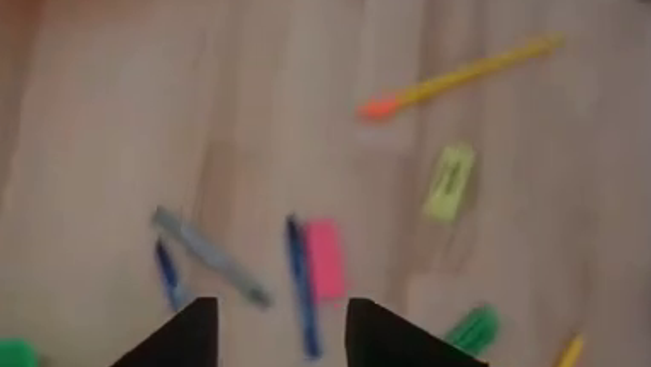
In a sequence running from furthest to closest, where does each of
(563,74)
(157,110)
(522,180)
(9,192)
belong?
(563,74) → (522,180) → (157,110) → (9,192)

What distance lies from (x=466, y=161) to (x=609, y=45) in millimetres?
164

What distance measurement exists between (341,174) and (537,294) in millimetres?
156

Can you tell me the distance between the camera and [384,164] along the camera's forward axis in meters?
0.372

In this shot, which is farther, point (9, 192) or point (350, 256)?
point (350, 256)

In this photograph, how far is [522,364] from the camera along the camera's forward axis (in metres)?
0.372

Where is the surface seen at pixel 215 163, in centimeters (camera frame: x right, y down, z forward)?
(-6.8, -1.3, 33.5)

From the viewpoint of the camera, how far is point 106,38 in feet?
1.085

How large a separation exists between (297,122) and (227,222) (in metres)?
0.080

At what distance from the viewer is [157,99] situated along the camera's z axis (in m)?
0.332

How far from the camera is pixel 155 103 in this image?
33.2 cm

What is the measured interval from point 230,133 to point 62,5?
0.423 feet

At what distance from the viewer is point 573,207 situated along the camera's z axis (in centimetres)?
41.4

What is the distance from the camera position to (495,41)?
42.4cm

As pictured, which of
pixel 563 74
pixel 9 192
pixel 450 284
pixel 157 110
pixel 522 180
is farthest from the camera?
pixel 563 74

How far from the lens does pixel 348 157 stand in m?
0.365

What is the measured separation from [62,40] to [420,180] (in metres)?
0.242

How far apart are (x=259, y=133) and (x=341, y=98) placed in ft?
0.203

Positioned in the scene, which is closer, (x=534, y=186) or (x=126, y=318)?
(x=126, y=318)

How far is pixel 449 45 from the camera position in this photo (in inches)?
16.17

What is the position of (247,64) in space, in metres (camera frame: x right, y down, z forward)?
(-0.051, -0.076, 0.357)

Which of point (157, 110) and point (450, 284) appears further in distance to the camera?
point (450, 284)

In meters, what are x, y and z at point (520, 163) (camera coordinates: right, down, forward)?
(0.133, -0.013, 0.408)
